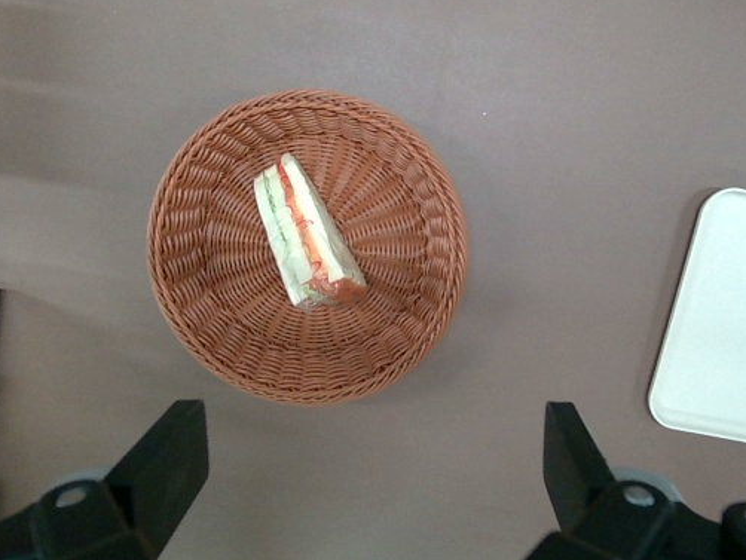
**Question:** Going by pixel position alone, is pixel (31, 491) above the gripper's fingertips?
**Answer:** No

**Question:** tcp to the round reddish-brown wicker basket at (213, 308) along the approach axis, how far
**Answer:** 15.4 inches

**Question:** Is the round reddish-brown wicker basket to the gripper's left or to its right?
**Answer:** Left

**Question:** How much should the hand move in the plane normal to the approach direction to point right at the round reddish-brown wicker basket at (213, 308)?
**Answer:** Left by 7.5 inches, down by 3.7 inches

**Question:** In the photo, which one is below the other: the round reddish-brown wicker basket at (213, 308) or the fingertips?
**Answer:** The fingertips

